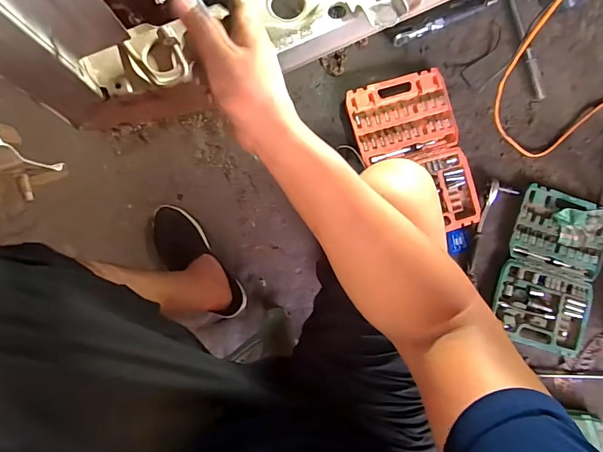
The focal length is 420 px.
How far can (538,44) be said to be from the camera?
3.230 ft

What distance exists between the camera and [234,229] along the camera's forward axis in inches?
39.44

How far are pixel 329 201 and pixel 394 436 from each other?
1.035 feet

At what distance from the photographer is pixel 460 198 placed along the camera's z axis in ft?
3.275

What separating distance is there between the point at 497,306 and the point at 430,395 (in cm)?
73.6

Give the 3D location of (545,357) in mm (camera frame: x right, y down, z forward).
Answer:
(623, 336, 1014)

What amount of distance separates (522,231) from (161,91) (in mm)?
893

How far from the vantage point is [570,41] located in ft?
3.129

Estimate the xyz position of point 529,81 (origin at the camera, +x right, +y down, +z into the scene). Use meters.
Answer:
(0.565, -0.359, 0.988)

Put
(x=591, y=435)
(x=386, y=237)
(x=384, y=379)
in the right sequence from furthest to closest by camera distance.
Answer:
(x=591, y=435) > (x=384, y=379) > (x=386, y=237)

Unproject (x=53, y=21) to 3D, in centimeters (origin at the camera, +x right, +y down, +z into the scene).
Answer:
(-22.1, -18.4, 39.6)

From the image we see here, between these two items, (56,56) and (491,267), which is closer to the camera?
(56,56)

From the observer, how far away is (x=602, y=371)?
1.027m

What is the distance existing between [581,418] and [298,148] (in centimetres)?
104.7

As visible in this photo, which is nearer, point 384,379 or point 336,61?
point 384,379

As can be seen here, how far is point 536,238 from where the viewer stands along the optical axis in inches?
39.12

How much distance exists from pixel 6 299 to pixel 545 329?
1063 millimetres

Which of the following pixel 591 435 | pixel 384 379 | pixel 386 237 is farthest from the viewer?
pixel 591 435

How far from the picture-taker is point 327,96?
0.991 metres

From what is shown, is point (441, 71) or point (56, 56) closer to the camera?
point (56, 56)

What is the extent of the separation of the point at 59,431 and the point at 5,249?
0.745 feet

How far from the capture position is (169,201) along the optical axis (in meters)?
0.978

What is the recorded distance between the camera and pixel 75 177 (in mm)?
974
